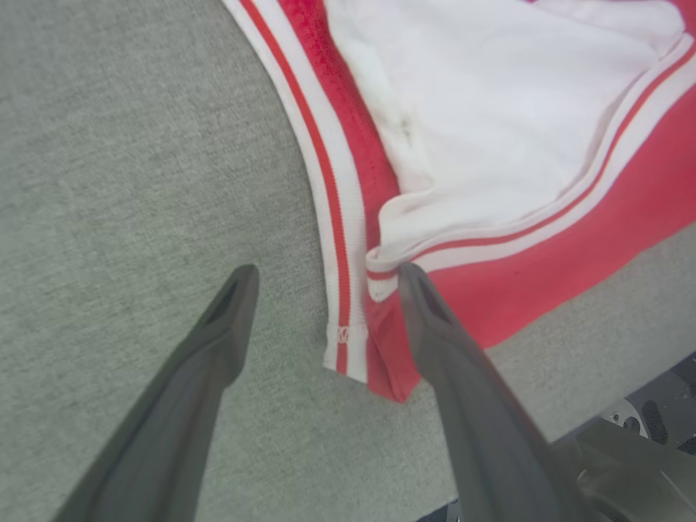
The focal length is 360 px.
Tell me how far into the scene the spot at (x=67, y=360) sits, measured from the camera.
Roughly 4.4 in
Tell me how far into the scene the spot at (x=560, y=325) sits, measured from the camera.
Roughly 5.9 in
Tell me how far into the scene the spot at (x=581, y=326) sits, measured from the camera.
Roughly 6.0 in
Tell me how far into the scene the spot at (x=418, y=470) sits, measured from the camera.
Roughly 5.7 in
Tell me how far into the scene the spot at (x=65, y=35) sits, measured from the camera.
Roughly 4.3 in
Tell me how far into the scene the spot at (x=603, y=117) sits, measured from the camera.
Roughly 5.3 in
